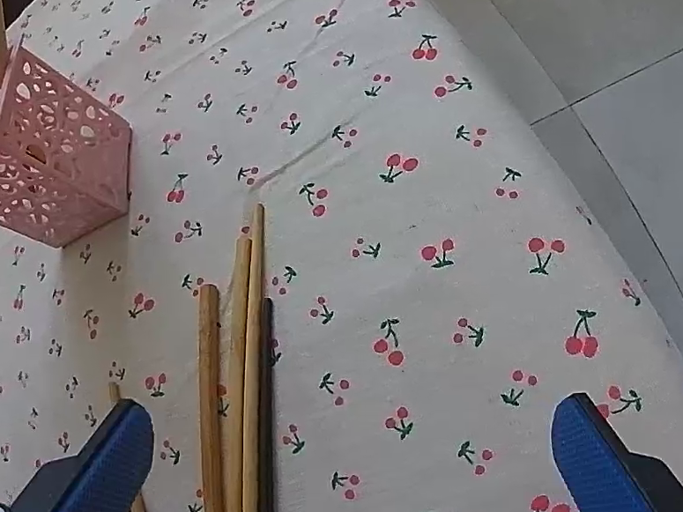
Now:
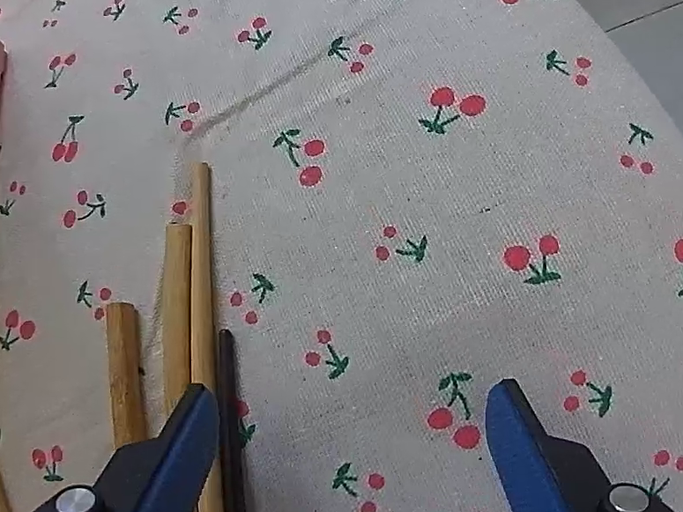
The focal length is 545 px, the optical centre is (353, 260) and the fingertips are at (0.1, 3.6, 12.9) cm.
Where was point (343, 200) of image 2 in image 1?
[336, 223]
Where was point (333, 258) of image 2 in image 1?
[329, 256]
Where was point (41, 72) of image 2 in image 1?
[157, 144]
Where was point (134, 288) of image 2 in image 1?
[217, 276]
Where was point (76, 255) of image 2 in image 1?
[182, 259]
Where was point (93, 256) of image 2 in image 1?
[193, 259]
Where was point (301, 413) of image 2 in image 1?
[305, 344]
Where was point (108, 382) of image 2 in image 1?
[198, 331]
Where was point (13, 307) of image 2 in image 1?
[139, 291]
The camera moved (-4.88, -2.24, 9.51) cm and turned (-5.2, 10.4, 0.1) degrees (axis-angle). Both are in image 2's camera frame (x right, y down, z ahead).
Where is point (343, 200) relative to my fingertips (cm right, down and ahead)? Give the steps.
Same point in image 1: (336, 223)
Lens distortion: small
Without the rotation = (336, 223) rotated by (5.2, -10.4, -0.1) degrees = (234, 171)
Disparity in x = 234 - 343 = -109 px
Pixels from centre = 234 - 353 = -119 px
Depth = (focal length * move right - pixels from centre * move ahead) / disparity = (545 * (-4.88) - (-119) * 9.51) / (-109) = (-2659.6 - (-1131.69)) / (-109) = -1527.91 / (-109) = 14.0 cm
Right of the camera = (x - centre x) * depth / focal length = (343 - 353) * 14.0 / 545 = -0.3 cm
Down from the camera = (y - centre y) * depth / focal length = (200 - 260) * 14.0 / 545 = -1.5 cm
From the fingertips = (right, down, depth) - fingertips = (-0.3, -1.5, 14.0) - (0.1, 3.6, 12.9) = (-0.4, -5.1, 1.1) cm
Would the fingertips close on that exact spot? no
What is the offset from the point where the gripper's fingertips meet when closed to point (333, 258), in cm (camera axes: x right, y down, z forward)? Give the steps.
Same point in image 1: (329, 256)
Lens distortion: small
Without the rotation = (329, 256) rotated by (5.2, -10.4, -0.1) degrees = (227, 206)
Disparity in x = 227 - 333 = -106 px
Pixels from centre = 227 - 353 = -126 px
Depth = (focal length * move right - pixels from centre * move ahead) / disparity = (545 * (-4.88) - (-126) * 9.51) / (-106) = (-2659.6 - (-1198.26)) / (-106) = -1461.34 / (-106) = 13.8 cm
Right of the camera = (x - centre x) * depth / focal length = (333 - 353) * 13.8 / 545 = -0.5 cm
Down from the camera = (y - centre y) * depth / focal length = (258 - 260) * 13.8 / 545 = -0.1 cm
From the fingertips = (right, down, depth) - fingertips = (-0.5, -0.1, 13.8) - (0.1, 3.6, 12.9) = (-0.6, -3.7, 0.9) cm
Would the fingertips close on that exact spot? no
